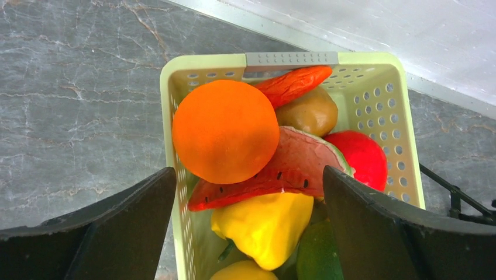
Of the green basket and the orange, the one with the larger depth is the green basket.
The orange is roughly 3 inches across.
